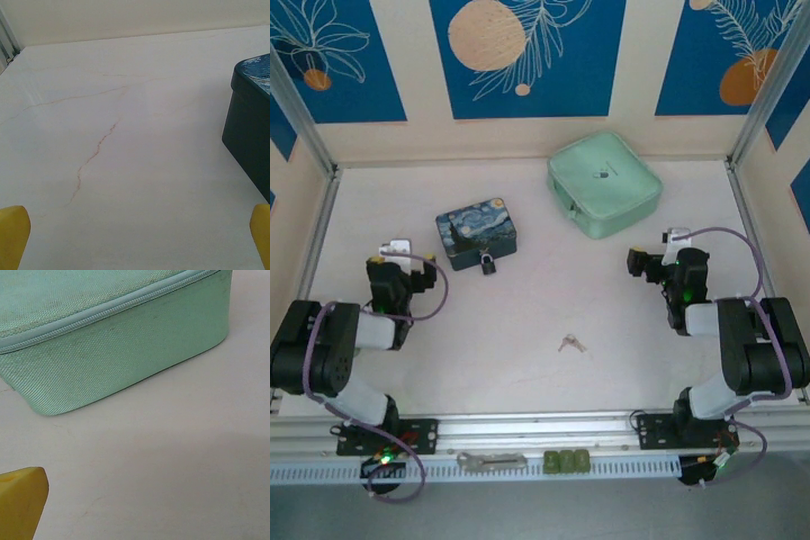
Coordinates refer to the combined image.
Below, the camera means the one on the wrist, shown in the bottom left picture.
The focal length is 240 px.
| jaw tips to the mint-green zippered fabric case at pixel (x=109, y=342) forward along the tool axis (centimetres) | 11 |
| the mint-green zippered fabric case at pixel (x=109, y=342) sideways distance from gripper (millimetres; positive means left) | 42 |
